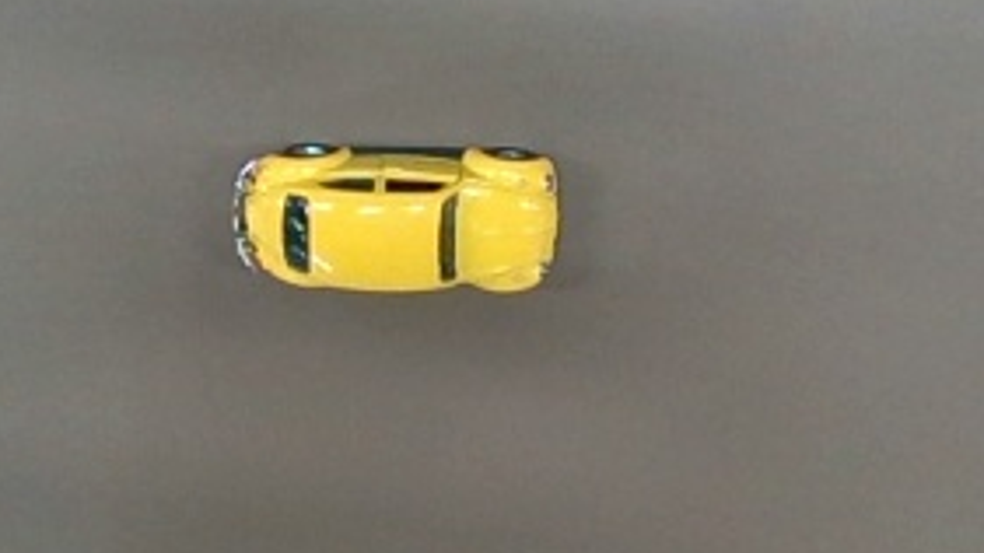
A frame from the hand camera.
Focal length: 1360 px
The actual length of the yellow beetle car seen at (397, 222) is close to 10.9 centimetres.
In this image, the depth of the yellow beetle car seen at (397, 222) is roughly 43.8 centimetres.
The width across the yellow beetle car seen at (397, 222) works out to 4.8 centimetres.
